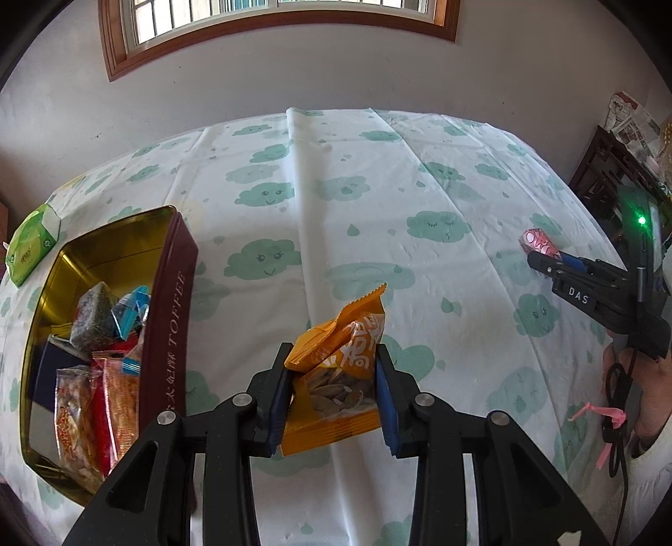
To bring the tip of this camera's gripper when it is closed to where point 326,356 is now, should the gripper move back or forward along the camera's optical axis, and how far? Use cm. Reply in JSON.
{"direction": "back", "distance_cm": 3.2}

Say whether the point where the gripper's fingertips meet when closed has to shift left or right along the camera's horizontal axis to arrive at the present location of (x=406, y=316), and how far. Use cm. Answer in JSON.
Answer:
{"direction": "right", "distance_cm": 5.3}

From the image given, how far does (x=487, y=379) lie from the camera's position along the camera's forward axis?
0.156 meters

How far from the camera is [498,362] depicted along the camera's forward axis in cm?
16.2

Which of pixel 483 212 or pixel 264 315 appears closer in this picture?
pixel 264 315

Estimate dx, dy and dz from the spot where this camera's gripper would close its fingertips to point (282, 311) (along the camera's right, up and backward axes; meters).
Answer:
(-0.038, 0.016, -0.054)

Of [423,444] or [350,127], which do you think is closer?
[423,444]

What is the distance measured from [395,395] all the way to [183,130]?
128.8cm

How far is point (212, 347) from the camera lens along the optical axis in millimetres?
167

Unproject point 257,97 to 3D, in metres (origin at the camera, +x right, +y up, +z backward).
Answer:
(-0.324, 0.790, -0.840)

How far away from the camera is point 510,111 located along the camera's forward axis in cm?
93.1

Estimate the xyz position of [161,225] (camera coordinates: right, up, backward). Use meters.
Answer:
(-0.157, 0.055, -0.192)

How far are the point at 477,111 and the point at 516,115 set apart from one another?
0.300 meters

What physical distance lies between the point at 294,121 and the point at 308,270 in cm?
30.3

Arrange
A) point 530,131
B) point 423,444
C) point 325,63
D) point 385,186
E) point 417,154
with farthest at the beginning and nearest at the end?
point 530,131 → point 325,63 → point 417,154 → point 385,186 → point 423,444

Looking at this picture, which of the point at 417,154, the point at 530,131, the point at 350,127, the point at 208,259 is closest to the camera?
the point at 208,259

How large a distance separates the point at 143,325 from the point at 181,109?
3.765 ft

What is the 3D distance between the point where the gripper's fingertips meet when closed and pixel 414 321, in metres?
0.079

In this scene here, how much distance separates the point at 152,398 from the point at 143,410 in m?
0.012

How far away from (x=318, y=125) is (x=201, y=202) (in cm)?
24.2

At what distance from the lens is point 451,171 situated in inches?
12.03

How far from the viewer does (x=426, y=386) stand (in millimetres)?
155

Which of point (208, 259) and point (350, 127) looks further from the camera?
point (350, 127)

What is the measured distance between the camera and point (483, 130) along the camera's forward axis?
43.5cm

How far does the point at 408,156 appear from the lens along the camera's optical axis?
32.0 cm

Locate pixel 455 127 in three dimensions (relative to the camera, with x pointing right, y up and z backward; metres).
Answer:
(0.249, 0.324, -0.417)

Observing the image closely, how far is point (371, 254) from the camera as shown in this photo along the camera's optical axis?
0.710 ft
